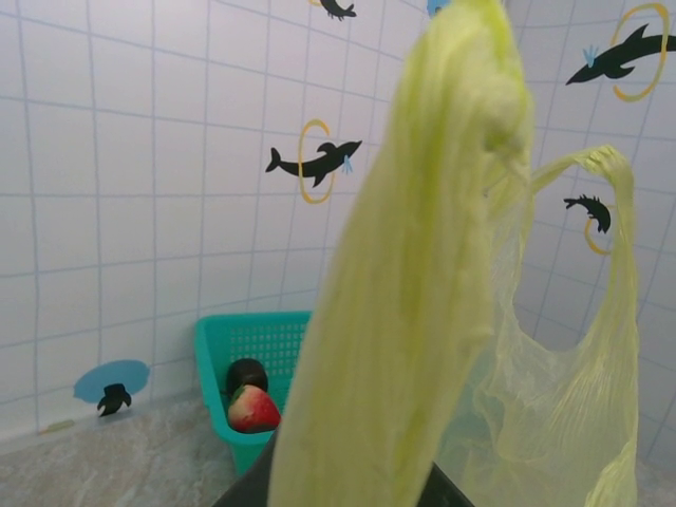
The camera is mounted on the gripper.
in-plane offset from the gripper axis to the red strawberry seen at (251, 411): left by 10 cm, down by 32 cm
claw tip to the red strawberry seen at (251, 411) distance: 44 cm
